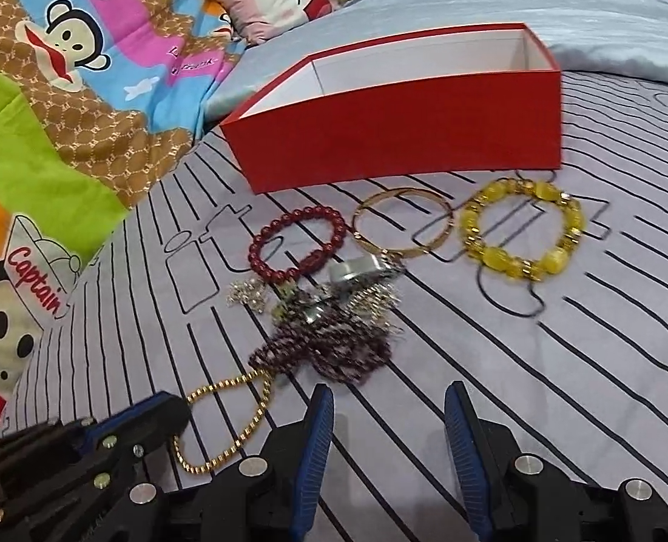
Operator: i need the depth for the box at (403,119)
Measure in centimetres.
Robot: Roughly 21.1 cm
